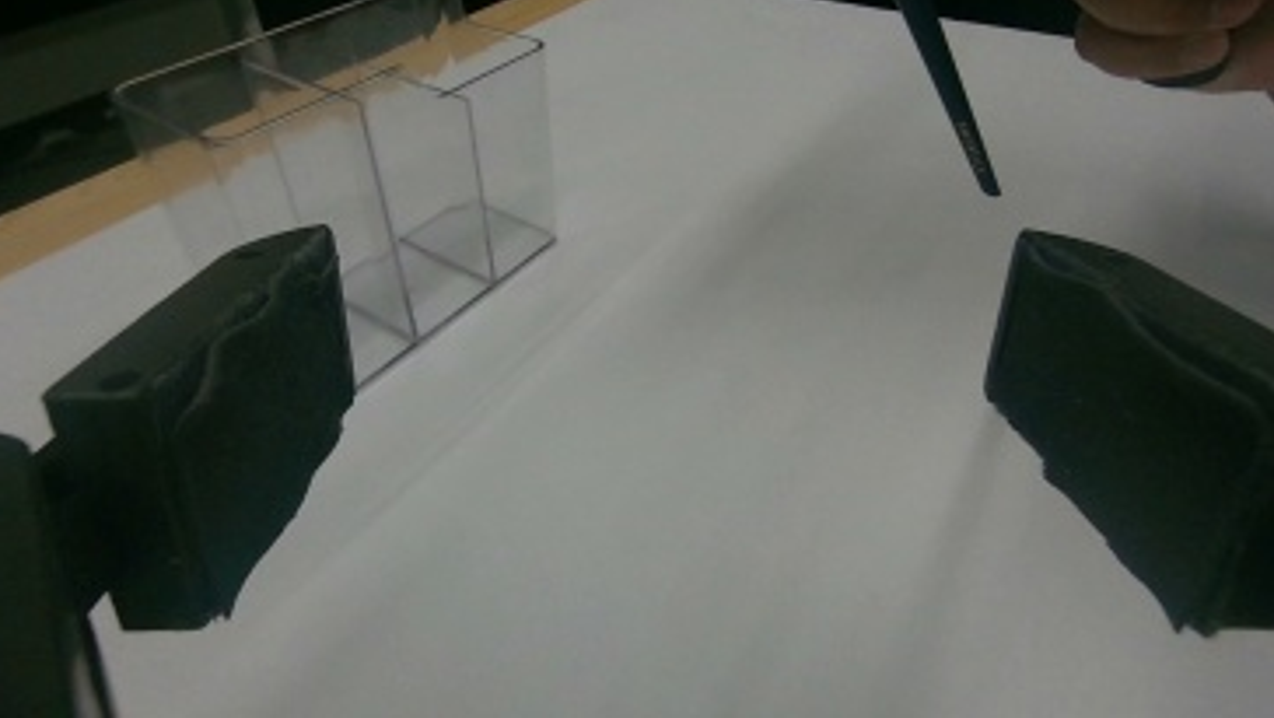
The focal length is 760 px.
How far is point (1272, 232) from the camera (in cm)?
32.3
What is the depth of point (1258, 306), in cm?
28.6
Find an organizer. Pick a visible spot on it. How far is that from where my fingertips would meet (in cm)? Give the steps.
Where the fingertips would meet: pixel (652, 265), depth: about 10.8 cm
Organizer: pixel (355, 124), depth: about 22.0 cm
Forward = object depth - fingertip depth = 22.0 - 10.8 = 11.2 cm
Right of the fingertips: about -8.1 cm
Down from the fingertips: about -4.6 cm
Straight-line distance = sqrt(forward^2 + right^2 + down^2) = sqrt(11.2^2 + (-8.1)^2 + (-4.6)^2) = 14.6 cm
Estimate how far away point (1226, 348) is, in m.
0.067
